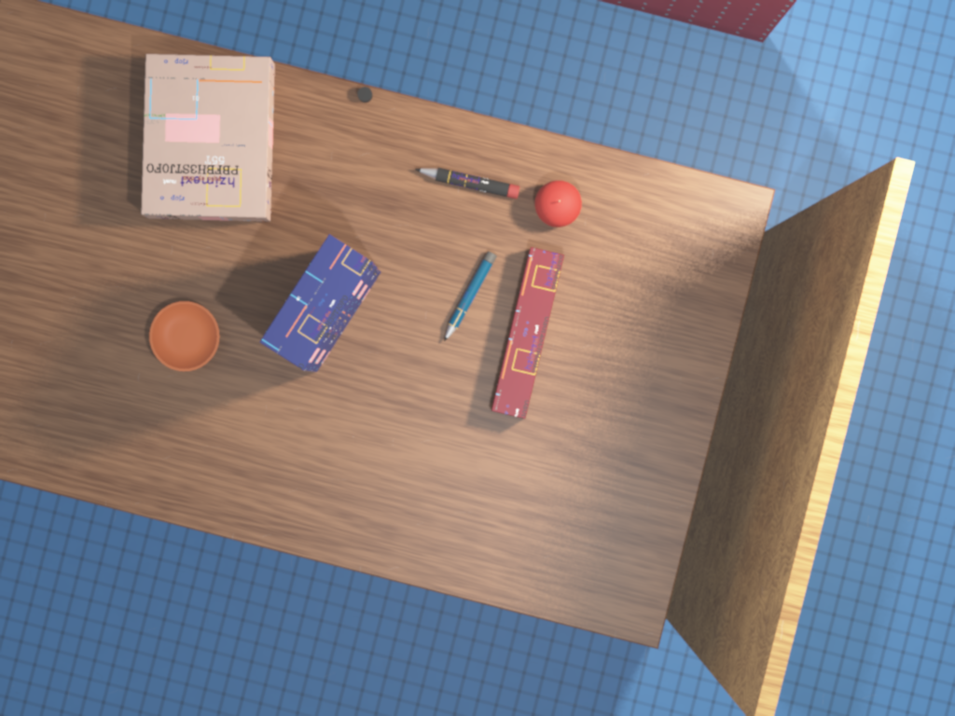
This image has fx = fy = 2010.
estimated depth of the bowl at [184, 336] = 2.58 m
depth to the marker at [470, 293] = 2.57 m
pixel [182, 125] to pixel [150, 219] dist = 0.14 m
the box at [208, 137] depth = 2.53 m
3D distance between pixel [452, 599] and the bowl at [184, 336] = 0.94 m
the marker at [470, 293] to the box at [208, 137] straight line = 0.38 m
